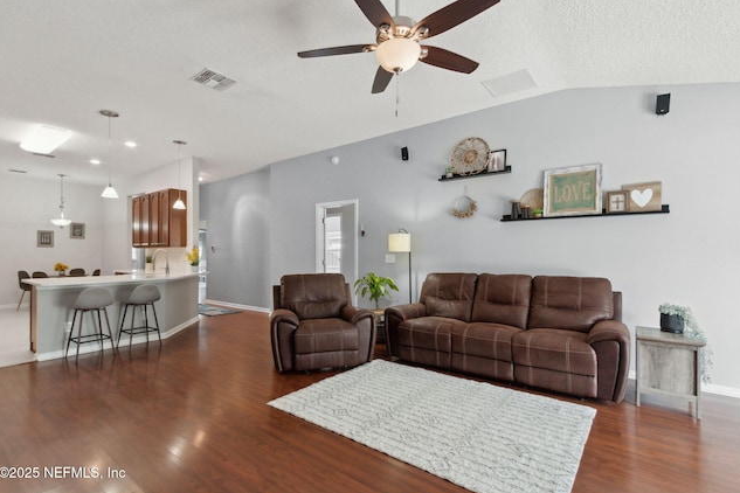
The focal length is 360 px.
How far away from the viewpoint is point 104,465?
6.84 feet

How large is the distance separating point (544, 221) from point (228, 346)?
4187 mm

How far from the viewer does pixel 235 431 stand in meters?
2.47

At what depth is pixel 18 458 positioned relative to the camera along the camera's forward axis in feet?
7.03

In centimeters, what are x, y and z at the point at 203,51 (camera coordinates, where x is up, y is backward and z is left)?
(164, -302, 140)

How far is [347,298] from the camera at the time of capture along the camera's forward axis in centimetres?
440

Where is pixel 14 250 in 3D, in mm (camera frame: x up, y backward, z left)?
(-89, -7893, 7811)

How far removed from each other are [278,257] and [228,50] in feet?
14.0

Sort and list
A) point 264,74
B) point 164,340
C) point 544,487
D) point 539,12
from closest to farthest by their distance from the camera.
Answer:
point 544,487, point 539,12, point 264,74, point 164,340

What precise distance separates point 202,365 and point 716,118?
555 centimetres

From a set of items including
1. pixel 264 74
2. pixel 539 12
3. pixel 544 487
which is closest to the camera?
pixel 544 487

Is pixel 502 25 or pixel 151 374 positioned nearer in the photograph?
pixel 502 25

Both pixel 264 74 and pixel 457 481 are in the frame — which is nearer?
pixel 457 481

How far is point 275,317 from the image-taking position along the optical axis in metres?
3.64

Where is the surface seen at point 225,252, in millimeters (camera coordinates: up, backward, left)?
(-147, -8209, 3316)

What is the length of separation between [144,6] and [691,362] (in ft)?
15.6

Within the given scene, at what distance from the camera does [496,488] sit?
186 centimetres

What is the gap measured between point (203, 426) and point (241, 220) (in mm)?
5890

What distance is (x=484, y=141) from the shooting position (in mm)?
4433

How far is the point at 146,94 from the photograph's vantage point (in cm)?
380

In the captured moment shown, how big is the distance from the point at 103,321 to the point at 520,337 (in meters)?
5.02

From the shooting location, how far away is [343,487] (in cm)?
189

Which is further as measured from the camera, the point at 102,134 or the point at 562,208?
the point at 102,134
